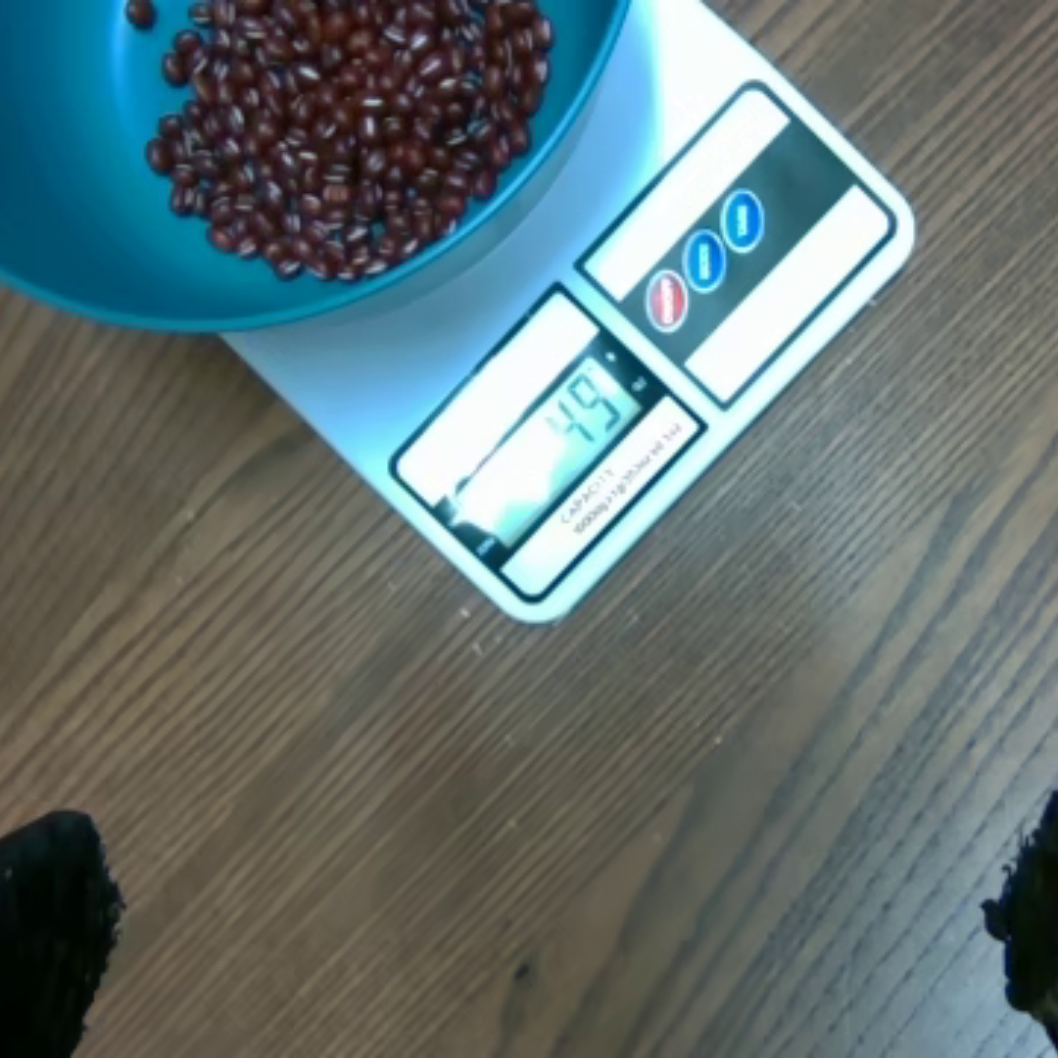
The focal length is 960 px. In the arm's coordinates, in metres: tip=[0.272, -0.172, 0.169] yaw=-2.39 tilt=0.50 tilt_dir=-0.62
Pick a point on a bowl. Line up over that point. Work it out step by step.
Bowl: pixel (4, 104)
Spot straight below the gripper: (642, 671)
Offset right in the picture ≈ -0.148 m
Offset up in the picture ≈ 0.137 m
Picture right, in the arm's axes = (cos(yaw), sin(yaw)) = (cos(-2.39), sin(-2.39)) = (-0.731, -0.683)
Picture up, in the arm's axes = (-sin(yaw), cos(yaw)) = (0.683, -0.731)
Move = offset right × picture right + offset up × picture up = -0.148 × (-0.731, -0.683) + 0.137 × (0.683, -0.731) = (0.202, 0.001) m
New position = tip + move = (0.272, -0.172) + (0.202, 0.001) = (0.474, -0.171) m
Distance to move = √(0.202² + 0.001²) = 0.202 m
Already lined up (within 0.02 m)? 0.202 ≥ 0.02, so no
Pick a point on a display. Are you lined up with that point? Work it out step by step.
Display: pixel (586, 412)
Spot straight below the gripper: (642, 671)
Offset right in the picture ≈ -0.014 m
Offset up in the picture ≈ 0.070 m
Picture right, in the arm's axes = (cos(yaw), sin(yaw)) = (cos(-2.39), sin(-2.39)) = (-0.731, -0.683)
Picture up, in the arm's axes = (-sin(yaw), cos(yaw)) = (0.683, -0.731)
Move = offset right × picture right + offset up × picture up = -0.014 × (-0.731, -0.683) + 0.070 × (0.683, -0.731) = (0.058, -0.042) m
New position = tip + move = (0.272, -0.172) + (0.058, -0.042) = (0.330, -0.214) m
Distance to move = √(0.058² + (-0.042)²) = 0.072 m
Lined up (within 0.02 m)? 0.072 ≥ 0.02, so no
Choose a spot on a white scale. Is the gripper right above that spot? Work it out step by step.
White scale: pixel (533, 392)
Spot straight below the gripper: (642, 671)
Offset right in the picture ≈ -0.028 m
Offset up in the picture ≈ 0.075 m
Picture right, in the arm's axes = (cos(yaw), sin(yaw)) = (cos(-2.39), sin(-2.39)) = (-0.731, -0.683)
Picture up, in the arm's axes = (-sin(yaw), cos(yaw)) = (0.683, -0.731)
Move = offset right × picture right + offset up × picture up = -0.028 × (-0.731, -0.683) + 0.075 × (0.683, -0.731) = (0.072, -0.036) m
New position = tip + move = (0.272, -0.172) + (0.072, -0.036) = (0.344, -0.208) m
Distance to move = √(0.072² + (-0.036)²) = 0.080 m
Lined up (within 0.02 m)? 0.080 ≥ 0.02, so no
